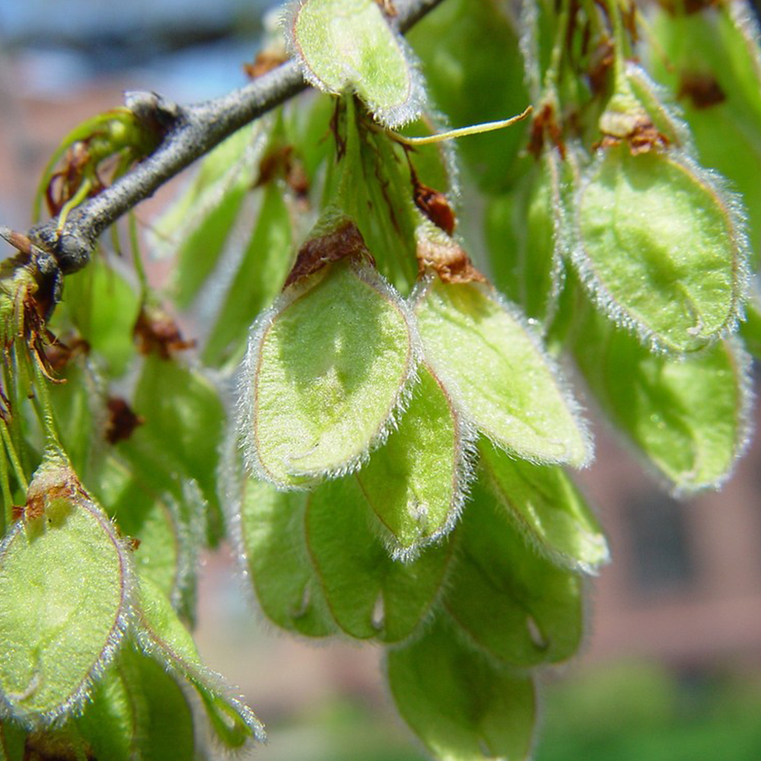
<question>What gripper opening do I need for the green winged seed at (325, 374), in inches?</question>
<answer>0.3 in.</answer>
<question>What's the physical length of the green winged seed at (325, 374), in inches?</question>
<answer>0.5 in.</answer>
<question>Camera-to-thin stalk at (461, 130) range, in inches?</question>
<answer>3.2 in.</answer>
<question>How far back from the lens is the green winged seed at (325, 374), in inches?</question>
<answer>3.0 in.</answer>
